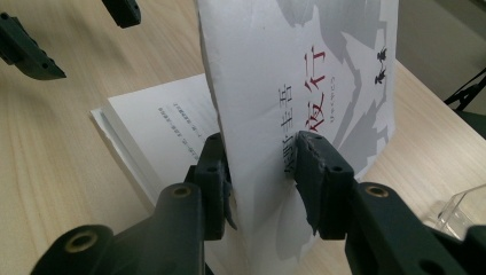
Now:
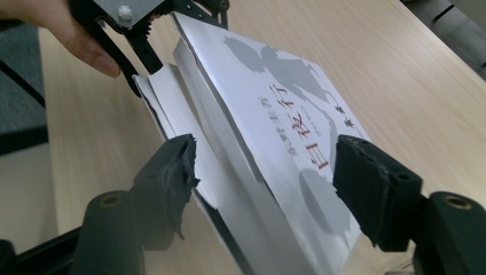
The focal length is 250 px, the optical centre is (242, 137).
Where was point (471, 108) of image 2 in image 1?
[409, 94]
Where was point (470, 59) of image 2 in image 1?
hidden
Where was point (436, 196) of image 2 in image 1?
on the gripper
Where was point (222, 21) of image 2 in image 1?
moved
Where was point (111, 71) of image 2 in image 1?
moved
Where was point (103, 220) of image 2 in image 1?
on the gripper
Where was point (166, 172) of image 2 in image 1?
on the gripper
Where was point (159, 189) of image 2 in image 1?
on the gripper
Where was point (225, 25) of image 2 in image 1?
moved
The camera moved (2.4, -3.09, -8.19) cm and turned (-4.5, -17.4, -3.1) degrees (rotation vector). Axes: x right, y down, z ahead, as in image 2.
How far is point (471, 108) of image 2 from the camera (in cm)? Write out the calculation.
In image 1: (409, 94)
Lens distortion: small
Without the rotation = (409, 94) rotated by (4.5, 17.4, 3.1) degrees = (562, 70)
Parallax in x = 562 - 471 = 91 px
Pixels from centre = 562 - 242 = 320 px
Depth = (focal length · move right - pixels from centre · move ahead) / parallax = (250 · 2.4 - 320 · (-8.19)) / 91 = (600 - (-2620.8)) / 91 = 3220.8 / 91 = 35.4 cm
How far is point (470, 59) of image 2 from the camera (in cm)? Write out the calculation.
In image 1: hidden, so can't triangulate
Estimated depth ≈ 138.3 cm
